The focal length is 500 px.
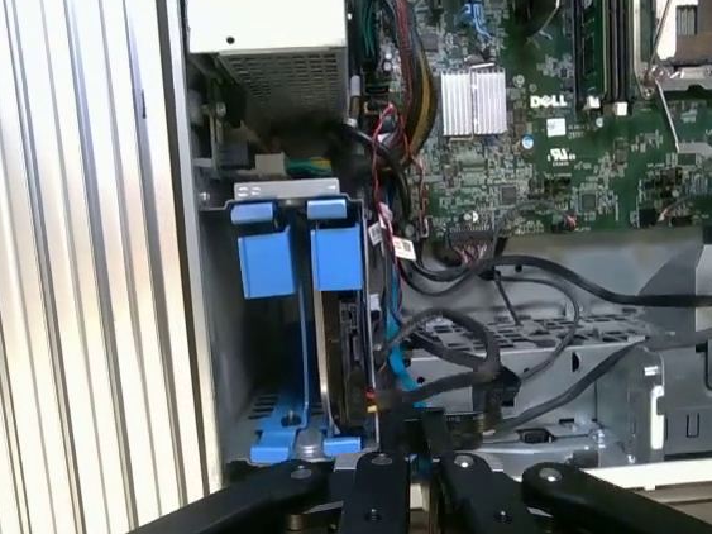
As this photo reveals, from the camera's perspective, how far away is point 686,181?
358 millimetres

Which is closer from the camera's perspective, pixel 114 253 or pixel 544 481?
pixel 544 481

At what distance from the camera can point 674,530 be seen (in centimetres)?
7.7

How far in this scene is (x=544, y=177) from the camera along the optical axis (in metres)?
0.354

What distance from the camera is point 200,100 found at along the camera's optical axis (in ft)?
0.732

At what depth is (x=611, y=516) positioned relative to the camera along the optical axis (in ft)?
0.267

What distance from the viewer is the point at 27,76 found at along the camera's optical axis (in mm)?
353

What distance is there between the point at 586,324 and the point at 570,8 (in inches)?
8.57

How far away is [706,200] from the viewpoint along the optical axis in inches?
14.11

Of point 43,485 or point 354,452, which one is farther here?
point 43,485

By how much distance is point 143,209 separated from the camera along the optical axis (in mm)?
362

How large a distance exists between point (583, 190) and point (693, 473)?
0.206 m

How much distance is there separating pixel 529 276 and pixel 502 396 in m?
0.126

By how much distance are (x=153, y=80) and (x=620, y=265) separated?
0.367 m

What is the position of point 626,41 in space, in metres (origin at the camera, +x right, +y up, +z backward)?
(0.187, 0.156, -0.341)

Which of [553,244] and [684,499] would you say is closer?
[684,499]

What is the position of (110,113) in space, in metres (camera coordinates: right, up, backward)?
(-0.173, 0.108, -0.357)
